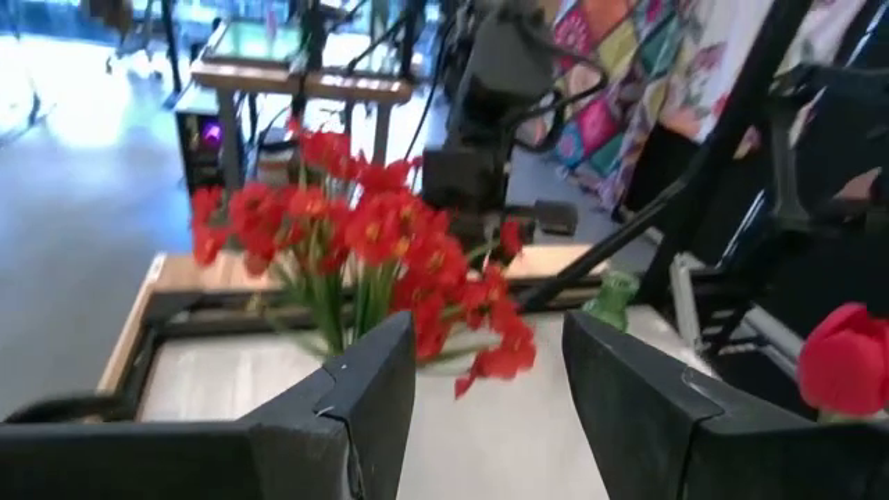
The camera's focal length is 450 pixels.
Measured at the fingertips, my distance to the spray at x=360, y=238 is six inches.
